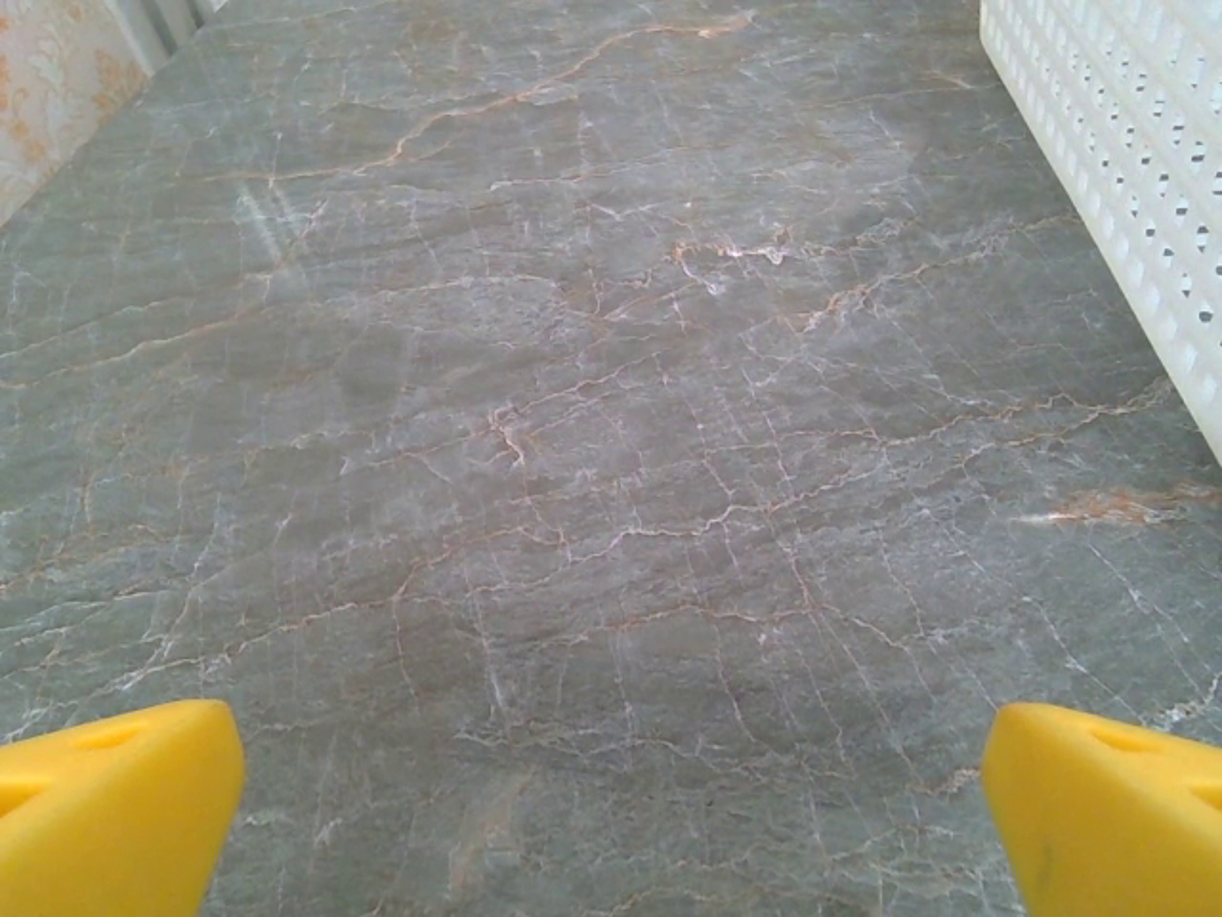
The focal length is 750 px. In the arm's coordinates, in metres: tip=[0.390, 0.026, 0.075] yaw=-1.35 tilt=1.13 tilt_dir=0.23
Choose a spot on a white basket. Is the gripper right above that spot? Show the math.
White basket: at (1127, 163)
Where the gripper would land: (626, 849)
Offset right in the image ~ 0.141 m
Offset up in the image ~ 0.159 m
Image right, in the arm's axes = (cos(yaw), sin(yaw)) = (cos(-1.35), sin(-1.35)) = (0.219, -0.976)
Image up, in the arm's axes = (-sin(yaw), cos(yaw)) = (0.976, 0.219)
Move = offset right * image right + offset up * image up = 0.141 * (0.219, -0.976) + 0.159 * (0.976, 0.219) = (0.186, -0.103) m
Goal = tip + move = (0.390, 0.026) + (0.186, -0.103) = (0.576, -0.077) m
Length of the move = sqrt(0.186**2 + (-0.103)**2) = 0.213 m
Lined up (within 0.02 m)? 0.213 >= 0.02, so no
